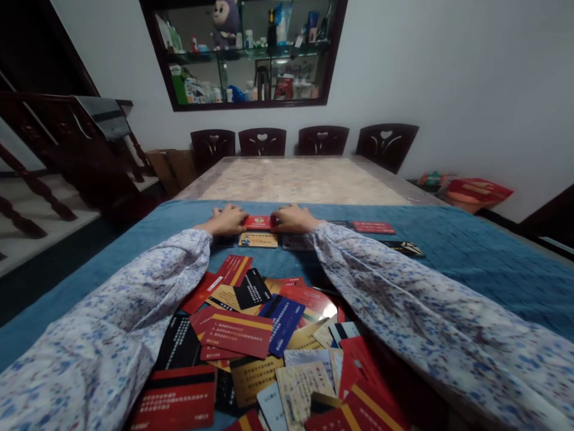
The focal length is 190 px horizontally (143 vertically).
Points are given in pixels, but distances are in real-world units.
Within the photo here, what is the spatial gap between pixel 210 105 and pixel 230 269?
75.46 inches

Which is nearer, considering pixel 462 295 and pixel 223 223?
pixel 462 295

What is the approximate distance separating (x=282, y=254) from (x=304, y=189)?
435mm

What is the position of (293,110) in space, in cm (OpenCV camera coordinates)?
(4.4, -117.6, 163.5)

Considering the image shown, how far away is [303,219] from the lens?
1.244 feet

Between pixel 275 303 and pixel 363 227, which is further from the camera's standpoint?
pixel 363 227

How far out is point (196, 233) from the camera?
0.296m

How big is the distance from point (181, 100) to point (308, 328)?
6.959 feet

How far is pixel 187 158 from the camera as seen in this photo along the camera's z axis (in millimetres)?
1728

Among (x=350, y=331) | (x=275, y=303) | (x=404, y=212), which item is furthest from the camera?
(x=404, y=212)

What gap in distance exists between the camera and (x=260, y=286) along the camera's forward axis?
312 millimetres

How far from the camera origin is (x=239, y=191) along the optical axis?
0.715 m

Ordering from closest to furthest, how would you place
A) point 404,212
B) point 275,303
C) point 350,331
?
point 350,331
point 275,303
point 404,212

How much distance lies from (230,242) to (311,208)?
0.305 metres

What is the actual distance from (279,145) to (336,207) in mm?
1334

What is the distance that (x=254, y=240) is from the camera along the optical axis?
1.383 feet

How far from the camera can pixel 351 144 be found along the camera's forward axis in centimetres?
175.0

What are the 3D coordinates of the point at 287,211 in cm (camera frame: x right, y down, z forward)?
(-0.2, -1.2, 40.3)

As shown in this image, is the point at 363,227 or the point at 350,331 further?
the point at 363,227

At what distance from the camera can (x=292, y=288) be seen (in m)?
0.316

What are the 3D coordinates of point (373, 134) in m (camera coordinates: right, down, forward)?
(0.689, -0.890, 1.720)

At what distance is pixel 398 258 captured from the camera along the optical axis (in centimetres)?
26.0

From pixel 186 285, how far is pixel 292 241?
9.63 inches
